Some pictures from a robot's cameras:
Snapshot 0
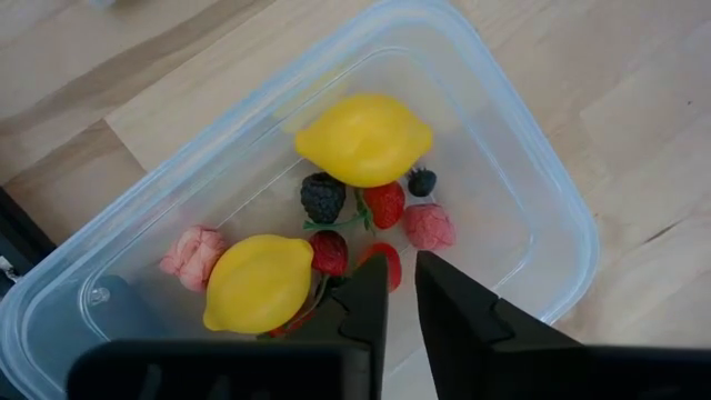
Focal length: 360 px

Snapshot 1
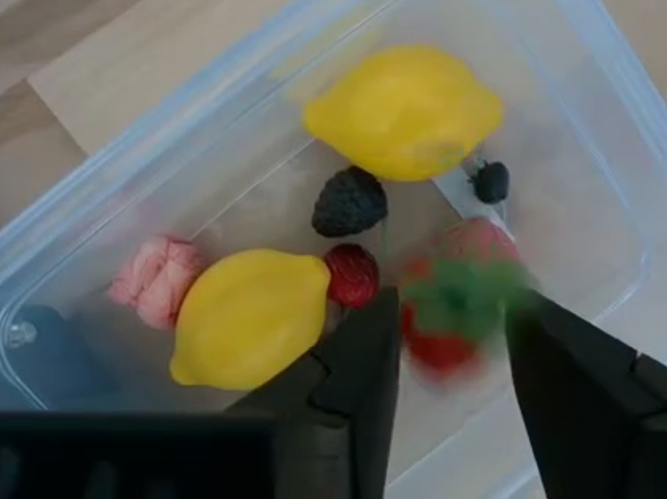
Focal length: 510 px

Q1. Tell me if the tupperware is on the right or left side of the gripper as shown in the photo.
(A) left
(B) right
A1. (B) right

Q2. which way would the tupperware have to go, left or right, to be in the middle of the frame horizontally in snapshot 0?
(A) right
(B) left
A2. (A) right

